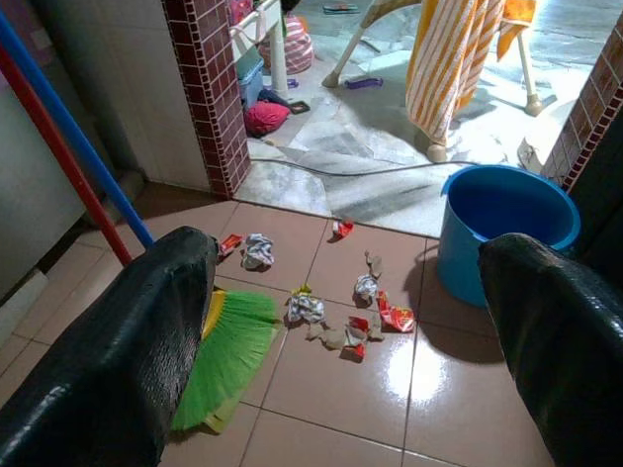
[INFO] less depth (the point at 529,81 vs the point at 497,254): the point at 497,254
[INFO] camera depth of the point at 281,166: 1.40 m
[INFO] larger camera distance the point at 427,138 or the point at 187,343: the point at 427,138
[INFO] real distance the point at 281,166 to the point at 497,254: 1.34 m
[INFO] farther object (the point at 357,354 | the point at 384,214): the point at 384,214
